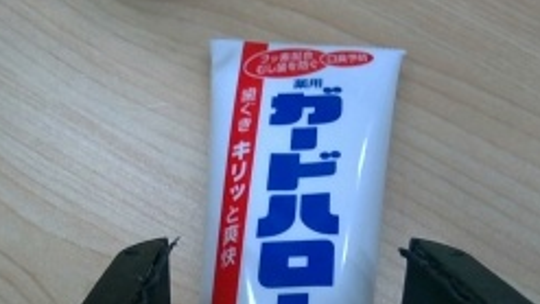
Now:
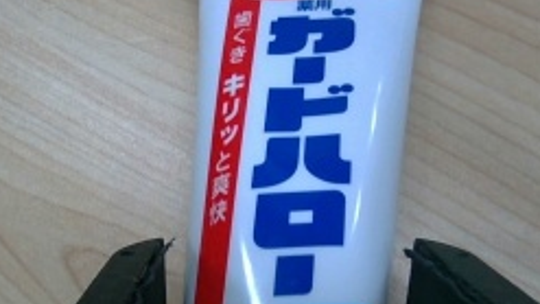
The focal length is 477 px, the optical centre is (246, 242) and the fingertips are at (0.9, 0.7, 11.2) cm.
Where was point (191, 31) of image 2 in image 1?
[202, 99]
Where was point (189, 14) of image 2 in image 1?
[201, 84]
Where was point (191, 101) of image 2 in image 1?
[202, 159]
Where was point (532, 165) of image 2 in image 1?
[493, 217]
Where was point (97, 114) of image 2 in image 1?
[120, 169]
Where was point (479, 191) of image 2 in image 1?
[450, 239]
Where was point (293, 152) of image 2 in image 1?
[291, 208]
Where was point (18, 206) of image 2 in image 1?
[49, 248]
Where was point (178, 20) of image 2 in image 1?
[191, 89]
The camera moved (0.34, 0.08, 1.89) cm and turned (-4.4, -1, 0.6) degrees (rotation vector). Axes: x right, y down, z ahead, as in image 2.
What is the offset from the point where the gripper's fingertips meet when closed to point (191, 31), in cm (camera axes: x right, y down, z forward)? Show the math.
In image 1: (202, 99)
Lens distortion: small
With the camera's turn undone = (202, 99) rotated by (4.4, 1, -0.6) degrees = (208, 59)
Shift in y = 59 - 31 = 28 px
Pixels from centre = 59 - 242 = -183 px
Depth = (focal length * move down - pixels from centre * move ahead) / shift = (477 * 0.08 - (-183) * 1.89) / 28 = (38.16 - (-345.87)) / 28 = 384.03 / 28 = 13.7 cm
Right of the camera = (x - centre x) * depth / focal length = (191 - 246) * 13.7 / 477 = -1.6 cm
Down from the camera = (y - centre y) * depth / focal length = (31 - 242) * 13.7 / 477 = -6.1 cm
From the fingertips = (right, down, depth) - fingertips = (-1.6, -6.1, 13.7) - (0.9, 0.7, 11.2) = (-2.5, -6.8, 2.5) cm
Would closing now pinch that exact spot? no
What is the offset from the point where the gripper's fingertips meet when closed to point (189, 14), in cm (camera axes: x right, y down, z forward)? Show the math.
In image 1: (201, 84)
Lens distortion: small
With the camera's turn undone = (201, 84) rotated by (4.4, 1, -0.6) degrees = (206, 43)
Shift in y = 43 - 14 = 29 px
Pixels from centre = 43 - 242 = -199 px
Depth = (focal length * move down - pixels from centre * move ahead) / shift = (477 * 0.08 - (-199) * 1.89) / 29 = (38.16 - (-376.11)) / 29 = 414.27 / 29 = 14.3 cm
Right of the camera = (x - centre x) * depth / focal length = (189 - 246) * 14.3 / 477 = -1.7 cm
Down from the camera = (y - centre y) * depth / focal length = (14 - 242) * 14.3 / 477 = -6.8 cm
From the fingertips = (right, down, depth) - fingertips = (-1.7, -6.8, 14.3) - (0.9, 0.7, 11.2) = (-2.6, -7.5, 3.1) cm
Would closing now pinch that exact spot? no
